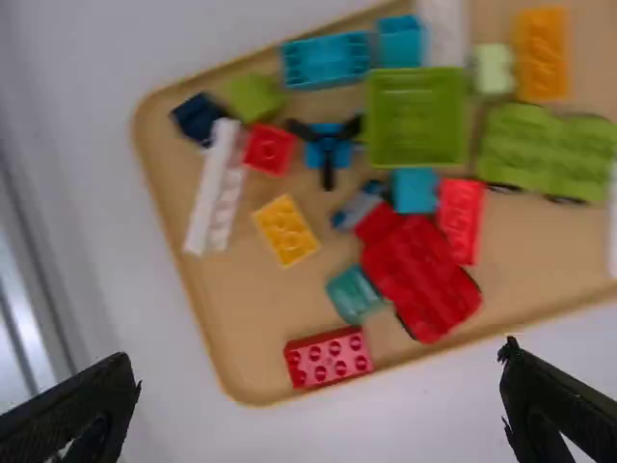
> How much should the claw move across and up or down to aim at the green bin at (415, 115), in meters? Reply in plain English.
Shift 0.069 m right and 0.032 m up.
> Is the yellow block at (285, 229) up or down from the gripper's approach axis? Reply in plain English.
In the gripper frame, the vertical direction toward the yellow block at (285, 229) is down.
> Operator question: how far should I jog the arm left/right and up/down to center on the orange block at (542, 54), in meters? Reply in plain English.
Roughly 0.158 m right and 0.071 m up.
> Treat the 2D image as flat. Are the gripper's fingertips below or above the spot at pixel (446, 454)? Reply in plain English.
In the 2D image, the gripper's fingertips are above the spot at pixel (446, 454).
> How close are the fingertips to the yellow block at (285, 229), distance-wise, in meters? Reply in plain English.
The fingertips are 0.189 m from the yellow block at (285, 229).
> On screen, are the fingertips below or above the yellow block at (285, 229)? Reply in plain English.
The fingertips appear below the yellow block at (285, 229) in the picture.
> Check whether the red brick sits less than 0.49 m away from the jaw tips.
yes
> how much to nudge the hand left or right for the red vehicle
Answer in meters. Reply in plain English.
Around 0.076 m right.
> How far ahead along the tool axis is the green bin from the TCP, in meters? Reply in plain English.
About 0.205 m.
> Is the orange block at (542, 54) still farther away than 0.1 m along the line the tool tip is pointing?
yes
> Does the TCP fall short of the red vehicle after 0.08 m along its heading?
yes
